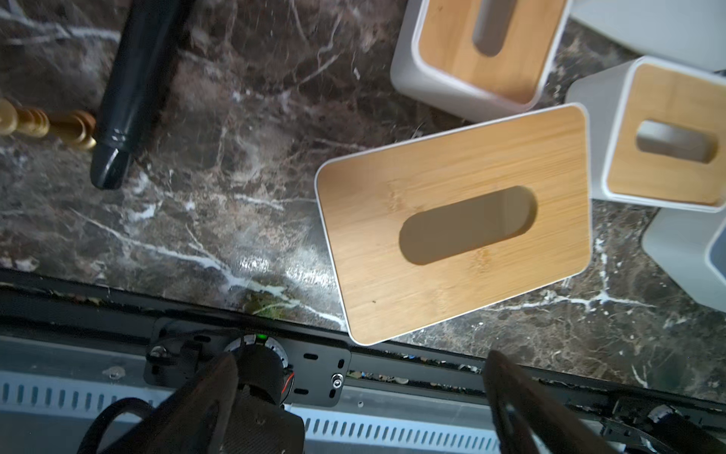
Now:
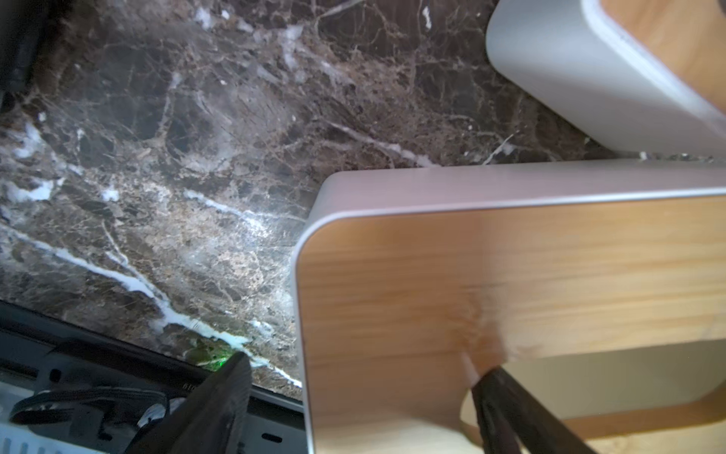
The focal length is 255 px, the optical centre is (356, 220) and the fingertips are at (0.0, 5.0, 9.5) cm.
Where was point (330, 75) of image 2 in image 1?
[309, 113]
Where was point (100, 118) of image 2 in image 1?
[182, 161]
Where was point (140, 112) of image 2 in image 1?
[205, 153]
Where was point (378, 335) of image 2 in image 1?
[351, 210]
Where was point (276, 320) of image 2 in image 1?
[300, 270]
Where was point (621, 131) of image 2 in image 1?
[471, 112]
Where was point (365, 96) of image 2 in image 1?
[331, 120]
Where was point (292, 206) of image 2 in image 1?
[299, 192]
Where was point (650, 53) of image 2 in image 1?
[452, 76]
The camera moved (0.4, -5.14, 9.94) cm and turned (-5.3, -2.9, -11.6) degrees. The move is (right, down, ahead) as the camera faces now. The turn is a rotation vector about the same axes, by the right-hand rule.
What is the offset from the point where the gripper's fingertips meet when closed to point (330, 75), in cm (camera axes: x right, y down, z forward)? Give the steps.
In image 1: (309, 113)
Lens distortion: small, but non-square pixels can throw off triangulation
Depth ≈ 13.9 cm
Right of the camera ≈ -1.4 cm
Down from the camera ≈ -7.4 cm
Offset = (right, down, depth) - fingertips = (-1.4, -7.4, 13.9) - (0.0, 5.0, 9.5) = (-1.4, -12.4, 4.4) cm
Between the fingers? no
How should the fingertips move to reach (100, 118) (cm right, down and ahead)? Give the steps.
In image 1: (182, 161)
Lens distortion: small
With the camera's turn undone = (182, 161) rotated by (5.3, 2.9, 11.6) degrees = (213, 105)
Shift in x = 213 - 100 = 113 px
Pixels from centre = 213 - 356 = -143 px
Depth = (focal length × move right - pixels from centre × move ahead) / shift = (255 × 0.4 - (-143) × 9.94) / 113 = (102 - (-1421.42)) / 113 = 1523.42 / 113 = 13.5 cm
Right of the camera ≈ -13.6 cm
Down from the camera ≈ -5.1 cm
Offset = (right, down, depth) - fingertips = (-13.6, -5.1, 13.5) - (0.0, 5.0, 9.5) = (-13.6, -10.1, 4.0) cm
Between the fingers? no
